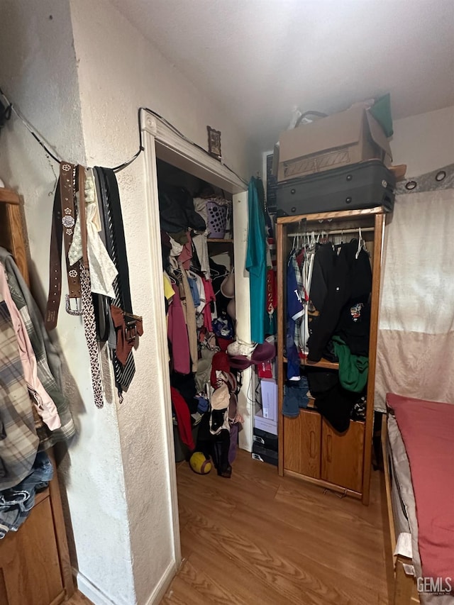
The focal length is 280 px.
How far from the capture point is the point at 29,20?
879 mm

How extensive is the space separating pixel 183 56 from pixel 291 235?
3.62 feet

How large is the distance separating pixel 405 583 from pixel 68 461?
136 cm

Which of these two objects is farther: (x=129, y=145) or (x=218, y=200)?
(x=218, y=200)

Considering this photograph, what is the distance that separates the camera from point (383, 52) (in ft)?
3.89

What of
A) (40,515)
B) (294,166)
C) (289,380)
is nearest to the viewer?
(40,515)

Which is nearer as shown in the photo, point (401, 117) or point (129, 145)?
point (129, 145)

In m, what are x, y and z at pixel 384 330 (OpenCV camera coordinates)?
(1.09, 0.20, 1.94)

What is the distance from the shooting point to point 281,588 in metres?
1.30

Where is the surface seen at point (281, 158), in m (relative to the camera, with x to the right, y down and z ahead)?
(0.31, -0.82, 1.59)

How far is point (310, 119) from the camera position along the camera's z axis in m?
1.58

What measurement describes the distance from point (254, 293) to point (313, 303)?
41cm

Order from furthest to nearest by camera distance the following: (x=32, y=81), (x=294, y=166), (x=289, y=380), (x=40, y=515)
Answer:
(x=289, y=380) > (x=294, y=166) > (x=40, y=515) > (x=32, y=81)

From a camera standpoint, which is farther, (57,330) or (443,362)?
(443,362)

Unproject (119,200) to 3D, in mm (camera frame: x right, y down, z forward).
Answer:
(-351, -334, 917)

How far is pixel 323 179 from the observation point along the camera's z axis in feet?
5.00

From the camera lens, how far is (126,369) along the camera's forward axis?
100cm

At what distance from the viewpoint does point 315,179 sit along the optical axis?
5.07 feet

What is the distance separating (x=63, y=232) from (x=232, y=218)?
147 centimetres

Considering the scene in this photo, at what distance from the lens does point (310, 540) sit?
1522 millimetres

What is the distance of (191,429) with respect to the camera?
2.05 metres

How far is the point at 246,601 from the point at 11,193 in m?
1.94

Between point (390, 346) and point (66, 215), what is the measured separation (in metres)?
2.02
